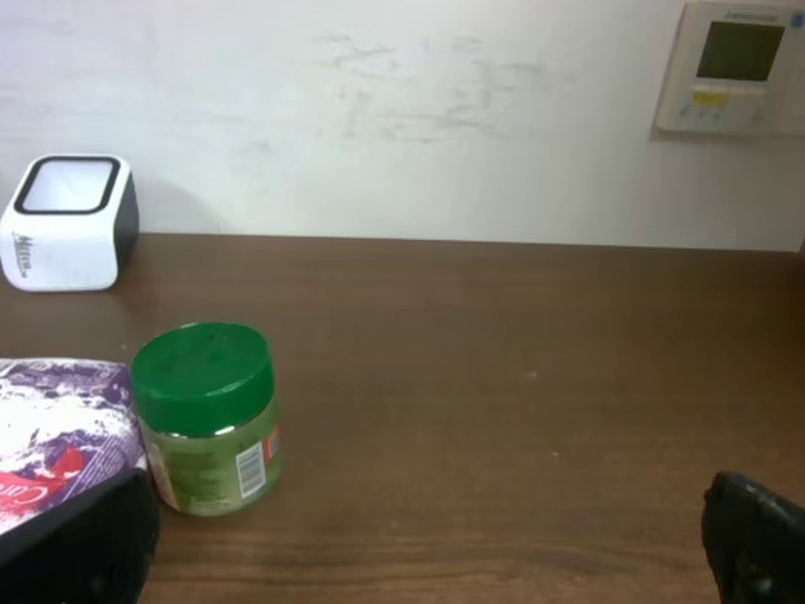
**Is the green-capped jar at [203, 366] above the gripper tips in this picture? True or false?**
True.

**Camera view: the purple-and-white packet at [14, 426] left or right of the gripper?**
Going by the photo, left.

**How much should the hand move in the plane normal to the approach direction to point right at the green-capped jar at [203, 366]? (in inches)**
The sideways and vertical offset from the gripper's axis to the green-capped jar at [203, 366] is 4.3 in to the left and 2.7 in down.

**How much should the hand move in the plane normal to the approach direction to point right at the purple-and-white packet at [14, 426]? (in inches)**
Move 7.6 in to the left and 3.5 in down.

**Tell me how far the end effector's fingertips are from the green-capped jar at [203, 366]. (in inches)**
Looks like 8.0 in.

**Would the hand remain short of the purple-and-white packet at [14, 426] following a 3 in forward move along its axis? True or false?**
True.

